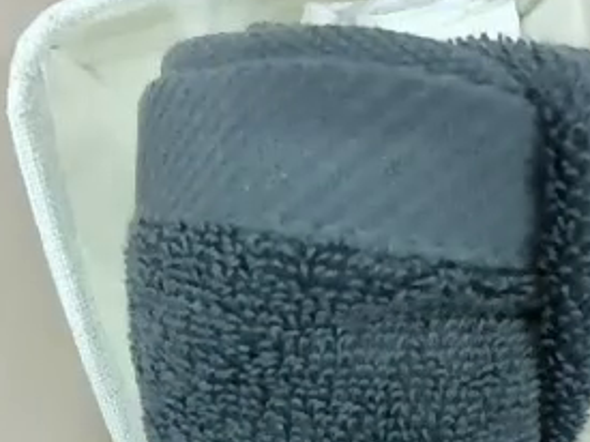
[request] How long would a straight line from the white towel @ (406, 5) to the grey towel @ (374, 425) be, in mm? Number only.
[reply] 224
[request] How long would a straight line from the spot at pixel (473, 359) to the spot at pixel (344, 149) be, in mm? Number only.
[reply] 28
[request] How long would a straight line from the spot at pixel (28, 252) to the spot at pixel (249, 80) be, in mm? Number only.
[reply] 263
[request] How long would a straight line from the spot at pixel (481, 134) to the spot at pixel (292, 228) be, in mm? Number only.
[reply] 23
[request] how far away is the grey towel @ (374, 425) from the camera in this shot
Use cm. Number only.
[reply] 8
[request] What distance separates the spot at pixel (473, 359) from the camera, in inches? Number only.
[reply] 3
